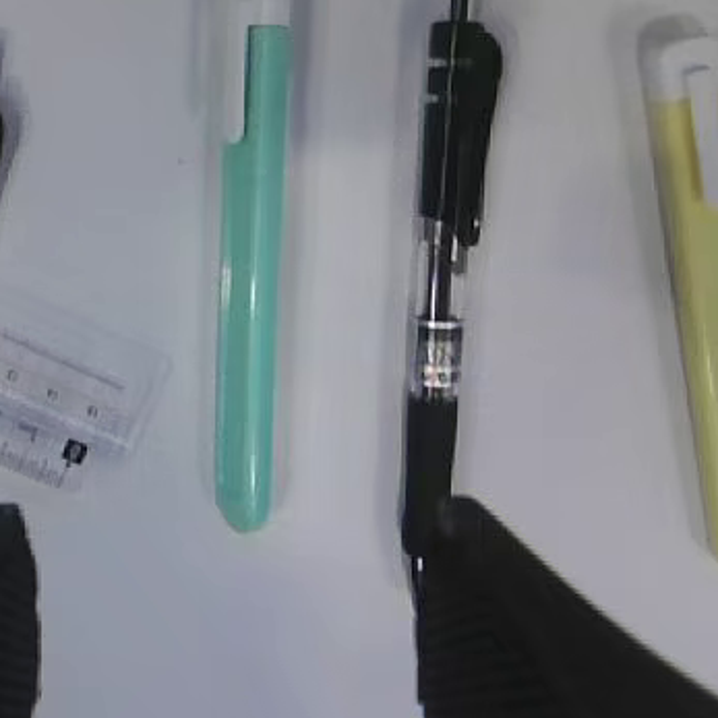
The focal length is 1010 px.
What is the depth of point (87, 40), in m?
0.230
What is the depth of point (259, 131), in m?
0.221
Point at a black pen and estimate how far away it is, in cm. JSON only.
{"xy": [445, 313], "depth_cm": 23.2}
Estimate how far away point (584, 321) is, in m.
0.241
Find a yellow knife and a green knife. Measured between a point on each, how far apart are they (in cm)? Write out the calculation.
Yellow knife: at (714, 294), depth ≈ 22.9 cm
Green knife: at (253, 255), depth ≈ 22.6 cm
Offset in the image plane ≈ 10.4 cm
Depth offset = 22.9 - 22.6 = 0.3 cm
Distance = √(offset in the image plane² + depth offset²) = √(10.4² + 0.3²) = 10.4 cm
